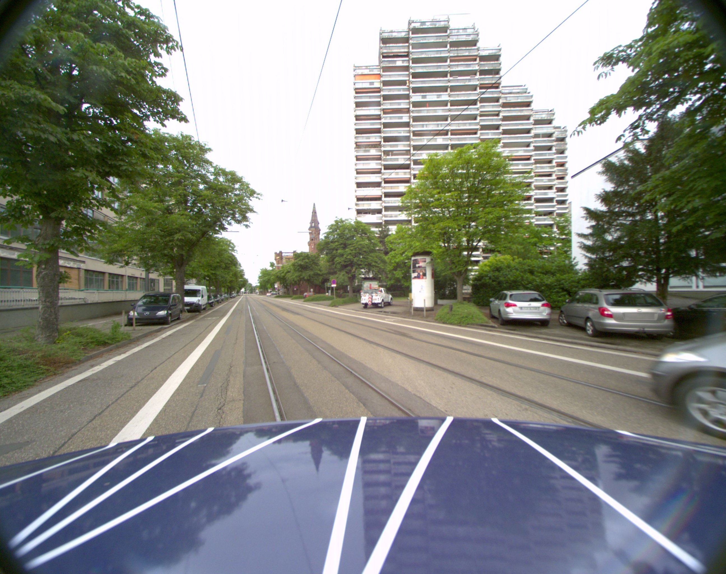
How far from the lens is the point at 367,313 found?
1982cm

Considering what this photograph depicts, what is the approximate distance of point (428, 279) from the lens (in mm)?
17736

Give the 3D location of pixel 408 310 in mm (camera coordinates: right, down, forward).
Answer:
(3280, 1562, 18927)

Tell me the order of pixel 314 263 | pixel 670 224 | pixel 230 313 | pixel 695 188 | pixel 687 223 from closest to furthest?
1. pixel 695 188
2. pixel 687 223
3. pixel 670 224
4. pixel 230 313
5. pixel 314 263

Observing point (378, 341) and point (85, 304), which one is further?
point (85, 304)

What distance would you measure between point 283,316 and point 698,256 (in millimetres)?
21061

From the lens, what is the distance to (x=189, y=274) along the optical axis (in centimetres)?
2812

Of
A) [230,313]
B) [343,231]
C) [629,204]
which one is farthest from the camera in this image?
[343,231]

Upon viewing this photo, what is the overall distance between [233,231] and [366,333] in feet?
84.3

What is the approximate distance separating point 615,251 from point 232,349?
16166 mm

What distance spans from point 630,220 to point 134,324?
2443cm

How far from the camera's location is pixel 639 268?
11.0m

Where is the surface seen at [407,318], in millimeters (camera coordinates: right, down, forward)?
(2616, 1715, 15289)

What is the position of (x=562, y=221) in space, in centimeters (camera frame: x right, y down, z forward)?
(3109, -1064, 4003)

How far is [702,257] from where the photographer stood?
36.7ft

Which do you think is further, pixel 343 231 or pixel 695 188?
pixel 343 231

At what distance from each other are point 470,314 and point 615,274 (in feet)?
22.9

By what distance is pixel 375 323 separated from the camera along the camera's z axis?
13.0m

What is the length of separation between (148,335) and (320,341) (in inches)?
310

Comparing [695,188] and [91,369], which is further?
[695,188]

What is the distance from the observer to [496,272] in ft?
64.3

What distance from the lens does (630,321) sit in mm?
7170

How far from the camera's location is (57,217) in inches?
247
